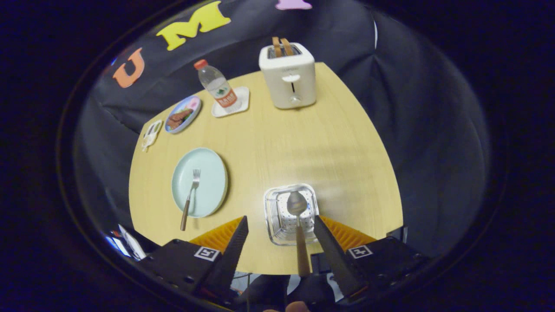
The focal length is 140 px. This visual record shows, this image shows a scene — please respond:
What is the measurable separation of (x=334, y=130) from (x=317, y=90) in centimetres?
18.5

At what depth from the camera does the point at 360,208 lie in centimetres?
24.9

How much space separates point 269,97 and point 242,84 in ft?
0.584

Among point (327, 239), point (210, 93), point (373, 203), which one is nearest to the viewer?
point (327, 239)

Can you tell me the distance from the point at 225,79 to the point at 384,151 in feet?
1.558

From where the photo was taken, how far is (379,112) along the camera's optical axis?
0.641 meters

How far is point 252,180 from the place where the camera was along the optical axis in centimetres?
31.5

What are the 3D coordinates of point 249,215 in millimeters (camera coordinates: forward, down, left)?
(281, 146, 71)

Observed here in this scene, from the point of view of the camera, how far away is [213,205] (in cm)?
29.6

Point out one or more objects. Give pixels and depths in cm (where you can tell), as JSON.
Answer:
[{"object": "little white tray", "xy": [243, 97], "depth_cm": 43.1}, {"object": "small plate", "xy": [184, 113], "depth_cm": 43.0}, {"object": "pale plate", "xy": [210, 173], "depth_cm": 33.4}, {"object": "wire holder", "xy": [271, 216]}, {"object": "water bottle", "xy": [217, 89]}, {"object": "white toaster", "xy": [288, 78], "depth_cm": 25.3}]

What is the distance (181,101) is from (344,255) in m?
0.757

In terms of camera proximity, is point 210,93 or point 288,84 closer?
point 288,84

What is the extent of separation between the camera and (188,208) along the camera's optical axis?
29.8cm

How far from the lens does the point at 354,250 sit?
6.0 cm

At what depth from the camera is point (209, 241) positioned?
78mm

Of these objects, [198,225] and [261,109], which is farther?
[261,109]

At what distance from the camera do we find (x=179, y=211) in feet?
0.998

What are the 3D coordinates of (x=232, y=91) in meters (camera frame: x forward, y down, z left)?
(0.356, -0.232, 0.147)
